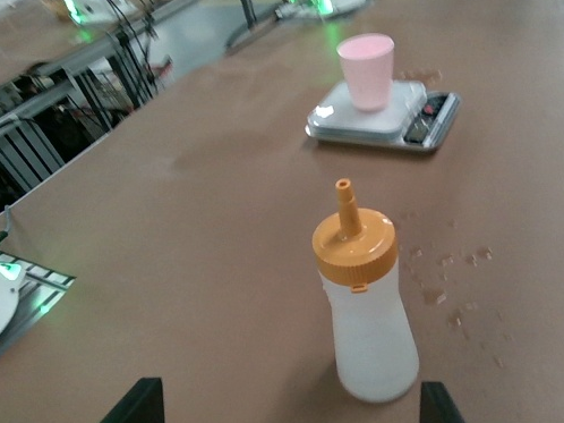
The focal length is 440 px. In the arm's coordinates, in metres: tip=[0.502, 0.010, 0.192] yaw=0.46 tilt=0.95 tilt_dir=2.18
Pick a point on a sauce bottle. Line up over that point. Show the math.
Sauce bottle: at (367, 307)
Going straight down, the gripper lands: below the picture
Offset right in the picture ≈ 0.023 m
Offset up in the picture ≈ 0.097 m
Picture right, in the arm's axes = (cos(yaw), sin(yaw)) = (cos(0.46), sin(0.46)) = (0.896, 0.444)
Picture up, in the arm's axes = (-sin(yaw), cos(yaw)) = (-0.444, 0.896)
Move = offset right · picture right + offset up · picture up = 0.023 · (0.896, 0.444) + 0.097 · (-0.444, 0.896) = (-0.022, 0.097) m
Target = tip + move = (0.502, 0.010) + (-0.022, 0.097) = (0.480, 0.107) m
Length of the move = √((-0.022)² + 0.097²) = 0.099 m
Already lined up (within 0.02 m)? 0.099 ≥ 0.02, so no
